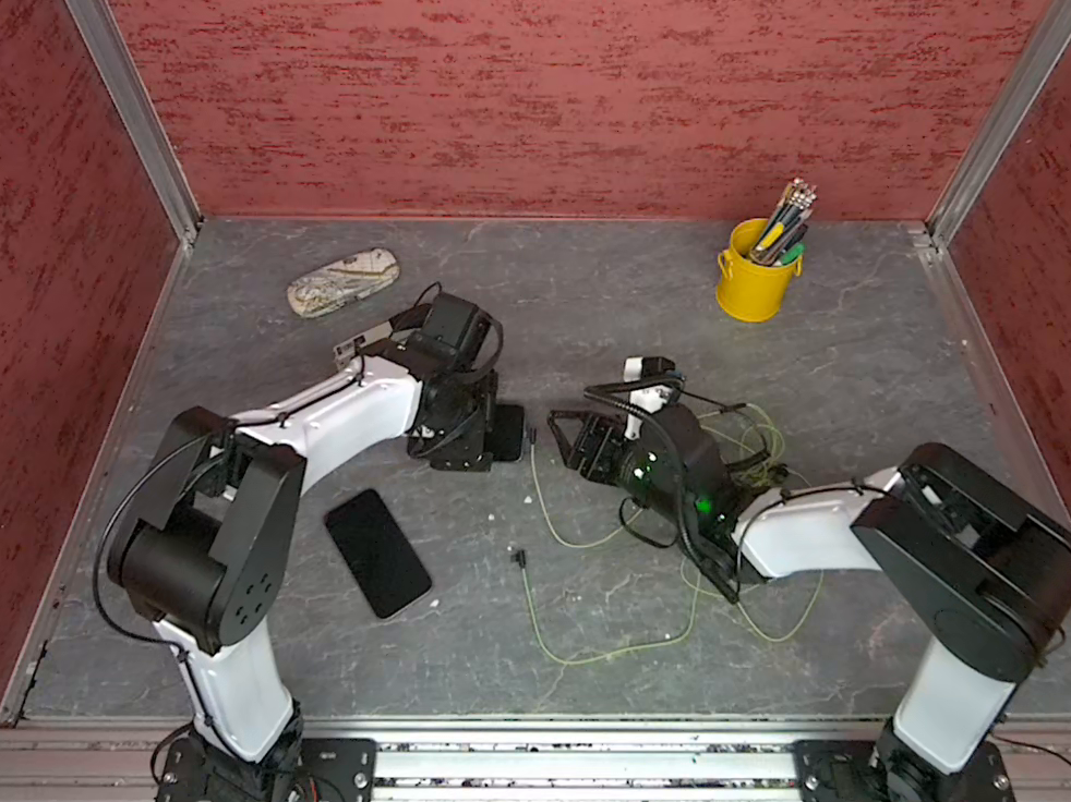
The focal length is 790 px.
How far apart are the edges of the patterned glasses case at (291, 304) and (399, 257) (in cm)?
16.5
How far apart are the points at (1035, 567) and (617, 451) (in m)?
0.400
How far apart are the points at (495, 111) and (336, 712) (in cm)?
76.2
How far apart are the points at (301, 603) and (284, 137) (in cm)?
64.0
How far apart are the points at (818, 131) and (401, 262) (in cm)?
63.5
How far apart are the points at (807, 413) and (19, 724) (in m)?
0.957
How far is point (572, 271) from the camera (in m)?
1.183
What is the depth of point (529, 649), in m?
0.840
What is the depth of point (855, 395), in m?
1.048
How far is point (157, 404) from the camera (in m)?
1.022
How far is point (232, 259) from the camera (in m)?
1.197
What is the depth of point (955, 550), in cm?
49.6
